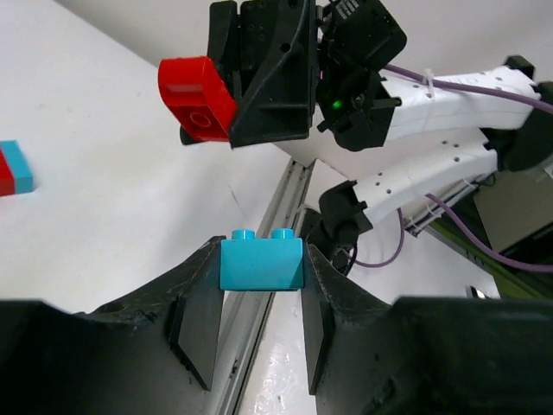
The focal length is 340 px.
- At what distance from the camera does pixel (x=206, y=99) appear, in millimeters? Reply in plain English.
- The estimated depth of pixel (x=206, y=99) from the camera is 185 millimeters.
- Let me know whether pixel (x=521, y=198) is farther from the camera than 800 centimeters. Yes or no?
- No.
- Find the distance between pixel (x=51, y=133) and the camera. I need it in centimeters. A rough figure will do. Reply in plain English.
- The distance between the lens and pixel (x=51, y=133) is 51 centimeters.
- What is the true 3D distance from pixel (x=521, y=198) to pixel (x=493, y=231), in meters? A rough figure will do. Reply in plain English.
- Measured point to point, pixel (x=521, y=198) and pixel (x=493, y=231) are 0.41 meters apart.
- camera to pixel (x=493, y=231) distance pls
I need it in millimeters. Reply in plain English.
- The camera is separated from pixel (x=493, y=231) by 3528 millimeters.
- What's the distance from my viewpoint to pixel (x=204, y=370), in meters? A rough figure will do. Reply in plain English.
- Pixel (x=204, y=370) lies at roughly 0.11 meters from the camera.
